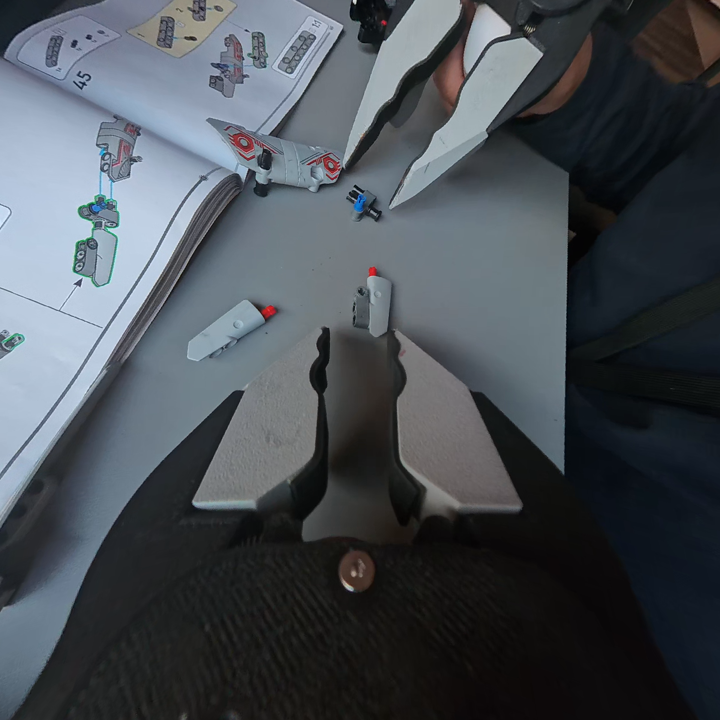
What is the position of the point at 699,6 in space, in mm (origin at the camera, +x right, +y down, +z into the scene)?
(3803, -3958, 3379)

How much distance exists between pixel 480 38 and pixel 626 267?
0.575ft

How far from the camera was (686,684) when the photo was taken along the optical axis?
0.137 metres

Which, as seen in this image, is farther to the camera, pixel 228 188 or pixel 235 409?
pixel 228 188

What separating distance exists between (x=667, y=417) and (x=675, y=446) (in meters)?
0.016

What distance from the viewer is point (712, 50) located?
308.3 centimetres

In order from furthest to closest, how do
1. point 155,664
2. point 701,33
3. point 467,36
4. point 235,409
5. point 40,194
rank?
1. point 701,33
2. point 467,36
3. point 40,194
4. point 235,409
5. point 155,664

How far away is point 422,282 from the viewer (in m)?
0.194

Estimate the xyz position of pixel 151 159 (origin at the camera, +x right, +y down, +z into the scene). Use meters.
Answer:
(-0.097, -0.093, 0.140)

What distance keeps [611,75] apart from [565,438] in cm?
28.9

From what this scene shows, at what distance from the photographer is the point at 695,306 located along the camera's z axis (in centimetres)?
17.2

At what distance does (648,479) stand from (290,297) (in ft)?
0.722

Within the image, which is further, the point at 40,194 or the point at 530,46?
the point at 530,46

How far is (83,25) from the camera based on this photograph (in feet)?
0.564

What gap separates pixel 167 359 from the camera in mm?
138

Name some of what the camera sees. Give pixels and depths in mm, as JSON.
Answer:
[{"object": "red pin", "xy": [268, 311], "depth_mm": 152}, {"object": "dark connector", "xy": [361, 310], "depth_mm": 168}, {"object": "open instruction booklet", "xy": [97, 163], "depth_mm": 134}]

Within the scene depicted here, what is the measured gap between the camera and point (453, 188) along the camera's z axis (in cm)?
23.1

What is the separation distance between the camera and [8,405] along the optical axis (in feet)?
0.368
